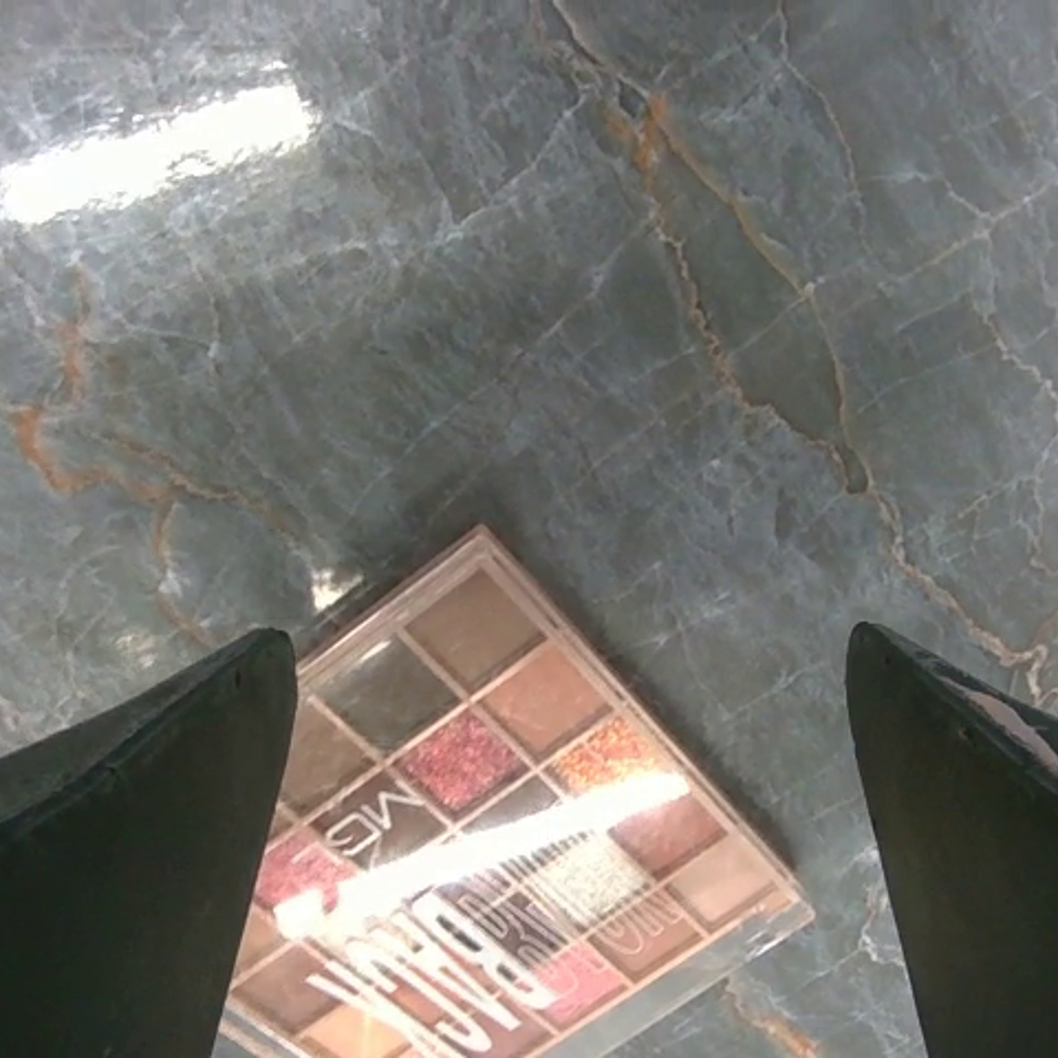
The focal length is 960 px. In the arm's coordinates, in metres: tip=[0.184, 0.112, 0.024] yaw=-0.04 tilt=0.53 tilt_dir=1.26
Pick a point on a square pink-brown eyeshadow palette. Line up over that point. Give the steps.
Square pink-brown eyeshadow palette: at (521, 882)
Where the gripper would land: (556, 617)
Gap right in the picture ≈ -0.007 m
Gap up in the picture ≈ -0.057 m
Picture right, in the arm's axes = (cos(yaw), sin(yaw)) = (cos(-0.04), sin(-0.04)) = (0.999, -0.040)
Picture up, in the arm's axes = (-sin(yaw), cos(yaw)) = (0.040, 0.999)
Move = gap right × picture right + gap up × picture up = -0.007 × (0.999, -0.040) + (-0.057) × (0.040, 0.999) = (-0.009, -0.057) m
Goal = tip + move = (0.184, 0.112) + (-0.009, -0.057) = (0.175, 0.055) m
Distance to move = √((-0.009)² + (-0.057)²) = 0.058 m
Lined up before moving (within 0.02 m)? 0.058 ≥ 0.02, so no
